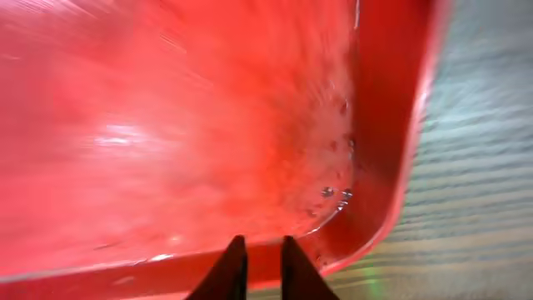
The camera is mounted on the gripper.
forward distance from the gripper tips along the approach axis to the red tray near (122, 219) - 0.017 m
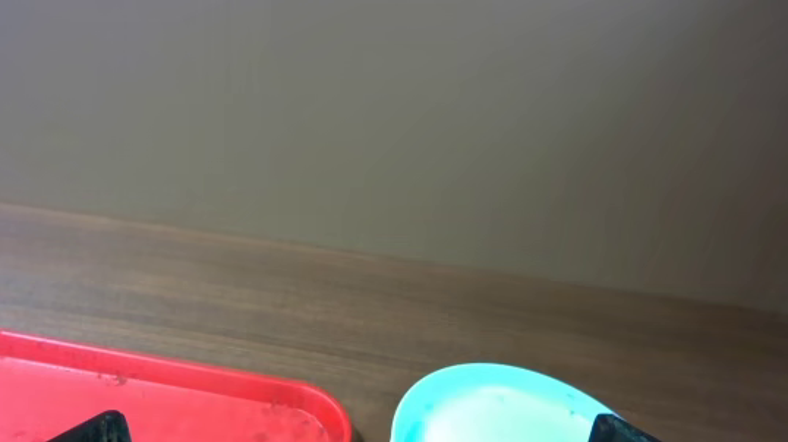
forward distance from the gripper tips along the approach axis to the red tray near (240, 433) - 0.179 m
